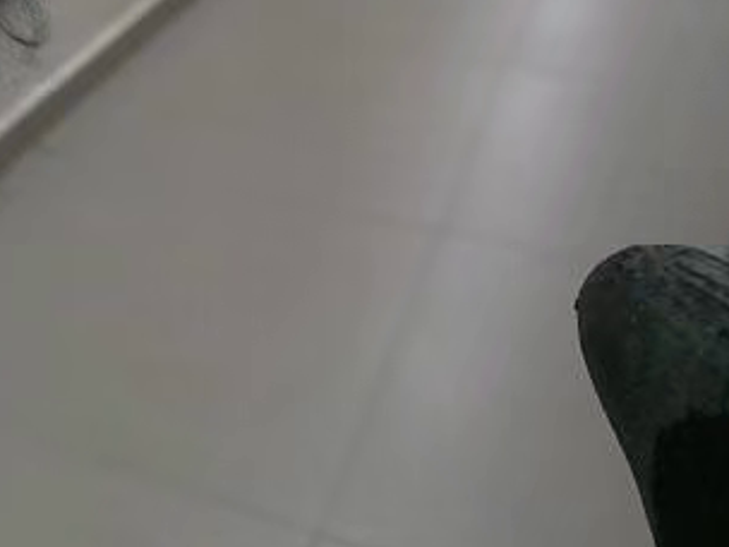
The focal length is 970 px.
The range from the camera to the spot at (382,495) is 99.4cm.
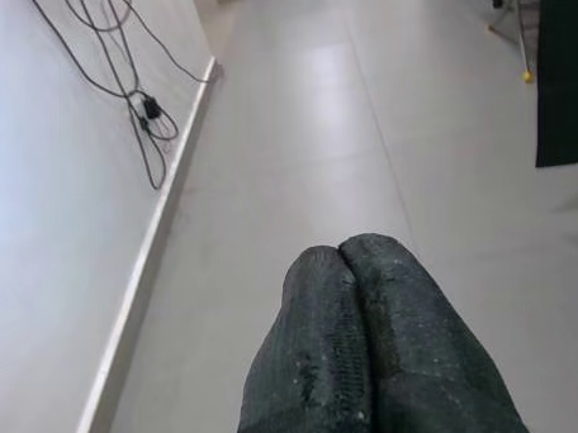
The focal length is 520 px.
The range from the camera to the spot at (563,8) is 83.5cm.
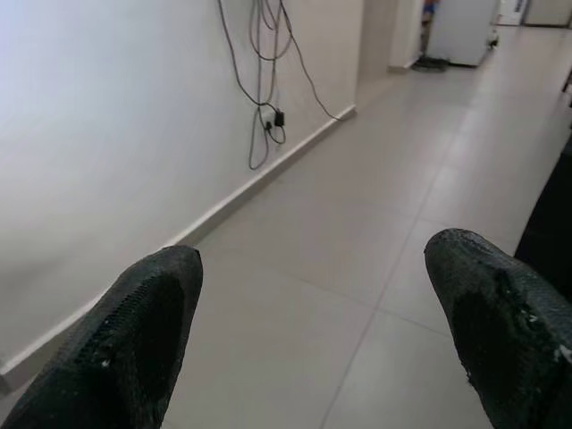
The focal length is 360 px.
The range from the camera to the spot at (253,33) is 121.3cm.
